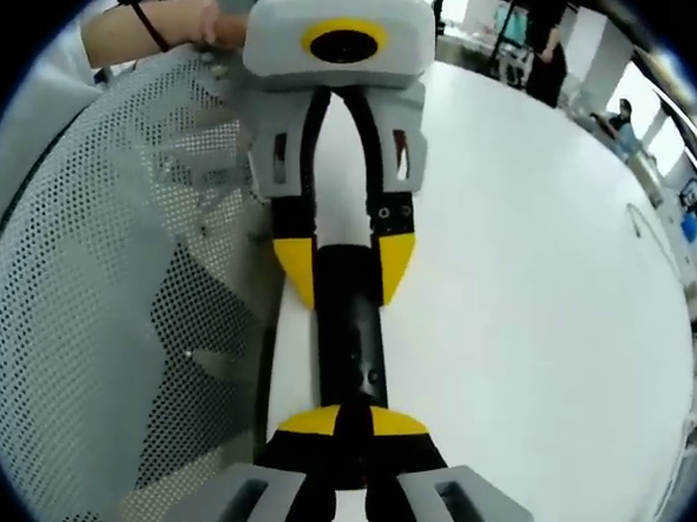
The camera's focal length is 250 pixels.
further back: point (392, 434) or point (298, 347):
point (298, 347)
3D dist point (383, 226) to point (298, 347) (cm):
8.7
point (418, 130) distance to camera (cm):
11.2
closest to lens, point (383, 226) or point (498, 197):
point (383, 226)
